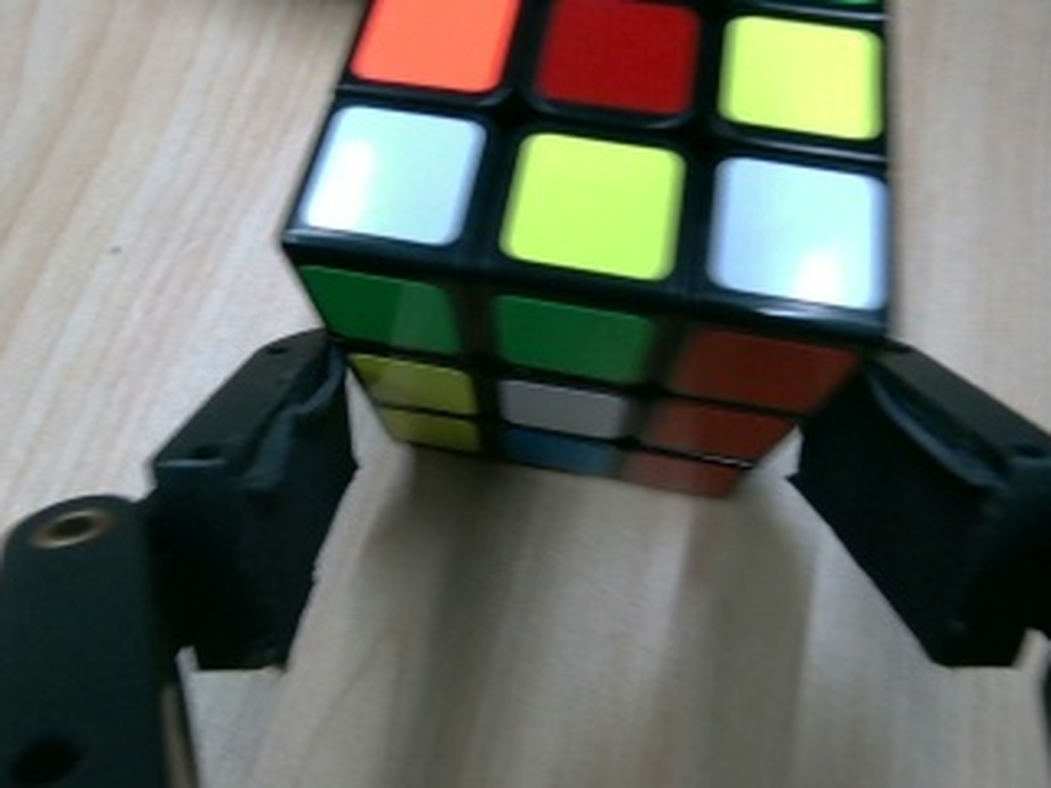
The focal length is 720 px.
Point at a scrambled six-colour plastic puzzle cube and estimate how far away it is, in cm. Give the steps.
Location: (596, 211)
Edges: (287, 247), (885, 247)
Size in pixels = 885 - 287 = 598 px
Physical size ≈ 5.5 cm
Distance = focal length · physical size / size in pixels = 720 · 5.5 / 598 = 6.6 cm
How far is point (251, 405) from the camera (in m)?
0.074
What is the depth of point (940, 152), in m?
0.139
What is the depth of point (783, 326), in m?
0.063
